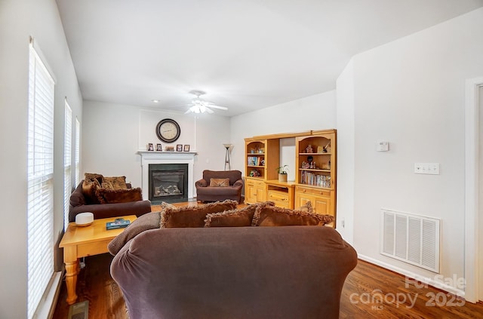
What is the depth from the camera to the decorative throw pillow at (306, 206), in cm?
173.6
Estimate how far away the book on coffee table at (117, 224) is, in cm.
236.1
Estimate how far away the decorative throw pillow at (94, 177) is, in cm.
410.9
